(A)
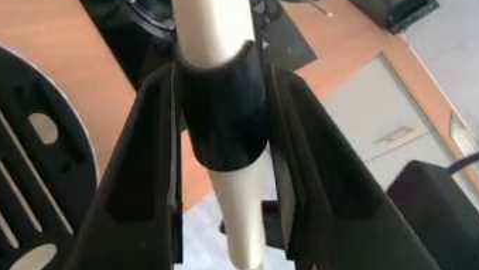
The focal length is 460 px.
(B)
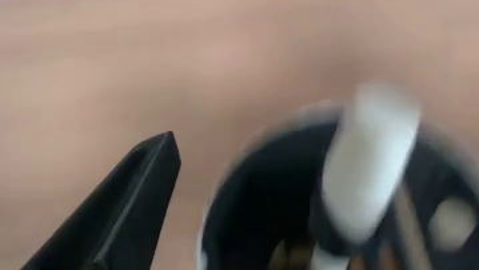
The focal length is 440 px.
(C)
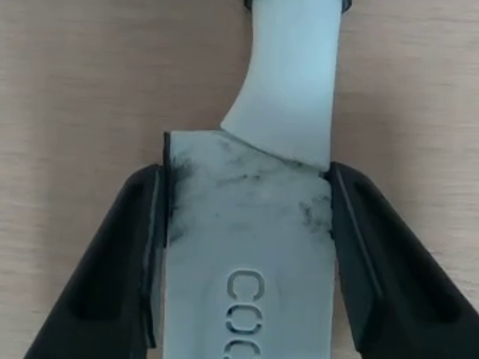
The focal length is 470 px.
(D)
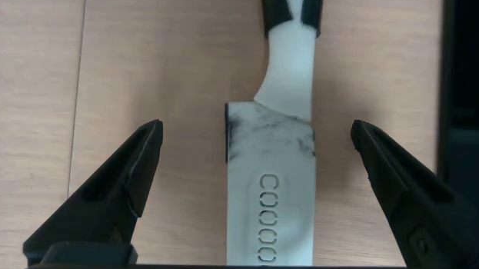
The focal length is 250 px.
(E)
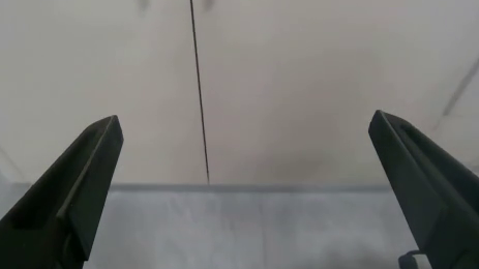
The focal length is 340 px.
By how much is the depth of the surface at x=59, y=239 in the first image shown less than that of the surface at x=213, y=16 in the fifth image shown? 23.6 cm
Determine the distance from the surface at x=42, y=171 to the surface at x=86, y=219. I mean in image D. Roughly 12.2 cm
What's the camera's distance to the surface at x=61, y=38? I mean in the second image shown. Roughly 55.7 cm
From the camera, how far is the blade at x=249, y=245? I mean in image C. Roughly 12.3 cm
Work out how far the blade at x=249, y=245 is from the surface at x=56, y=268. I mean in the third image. Roughly 6.4 cm
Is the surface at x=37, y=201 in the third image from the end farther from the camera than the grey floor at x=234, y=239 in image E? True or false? False
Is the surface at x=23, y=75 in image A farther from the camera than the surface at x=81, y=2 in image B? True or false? False
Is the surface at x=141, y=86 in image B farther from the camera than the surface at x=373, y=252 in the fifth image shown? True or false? False
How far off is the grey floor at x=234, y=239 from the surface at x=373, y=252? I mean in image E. Roughly 33.2 cm
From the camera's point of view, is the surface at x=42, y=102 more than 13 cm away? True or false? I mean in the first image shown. True
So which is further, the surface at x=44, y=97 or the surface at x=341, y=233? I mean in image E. The surface at x=341, y=233
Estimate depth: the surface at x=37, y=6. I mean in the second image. Roughly 58.7 cm
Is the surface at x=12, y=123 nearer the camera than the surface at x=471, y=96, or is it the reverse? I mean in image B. The surface at x=471, y=96
